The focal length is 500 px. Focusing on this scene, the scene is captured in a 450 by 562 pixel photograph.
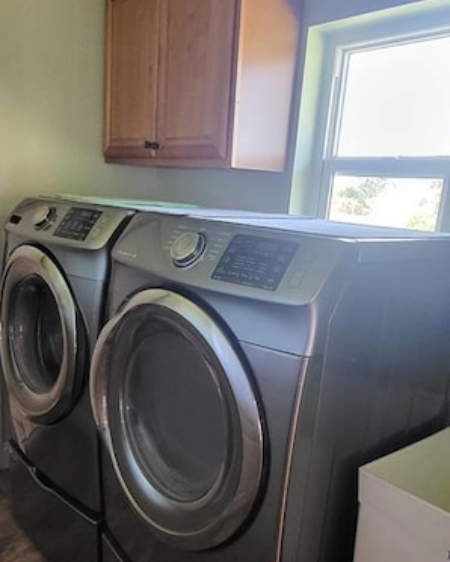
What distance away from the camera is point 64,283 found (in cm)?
147

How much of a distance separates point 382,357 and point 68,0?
208 cm

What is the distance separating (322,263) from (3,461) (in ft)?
6.91

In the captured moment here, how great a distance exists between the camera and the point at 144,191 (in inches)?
103

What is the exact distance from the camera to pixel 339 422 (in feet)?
3.21

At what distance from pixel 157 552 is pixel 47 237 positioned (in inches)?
38.1

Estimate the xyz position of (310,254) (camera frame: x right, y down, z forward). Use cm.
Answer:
(15, -4, 92)

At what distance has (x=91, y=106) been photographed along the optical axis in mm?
2385

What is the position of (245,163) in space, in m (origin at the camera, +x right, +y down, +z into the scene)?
(0.07, -0.40, 1.81)

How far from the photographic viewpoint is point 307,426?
0.91 meters

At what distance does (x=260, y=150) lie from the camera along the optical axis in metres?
1.84

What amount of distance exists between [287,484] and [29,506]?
134 centimetres

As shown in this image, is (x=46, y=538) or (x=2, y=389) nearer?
(x=46, y=538)

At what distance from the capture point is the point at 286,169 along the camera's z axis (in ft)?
6.41

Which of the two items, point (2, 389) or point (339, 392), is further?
point (2, 389)

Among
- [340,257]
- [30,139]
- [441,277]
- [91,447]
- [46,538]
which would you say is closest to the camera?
[340,257]

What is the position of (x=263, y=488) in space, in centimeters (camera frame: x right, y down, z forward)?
(7, 41, 95)

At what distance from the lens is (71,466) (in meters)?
1.58

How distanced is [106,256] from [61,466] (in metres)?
0.77

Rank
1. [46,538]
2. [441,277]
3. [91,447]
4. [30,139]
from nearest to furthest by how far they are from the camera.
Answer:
[441,277], [91,447], [46,538], [30,139]

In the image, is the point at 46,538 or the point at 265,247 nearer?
the point at 265,247

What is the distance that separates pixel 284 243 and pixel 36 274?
932 millimetres

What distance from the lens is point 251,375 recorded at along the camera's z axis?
0.95 meters
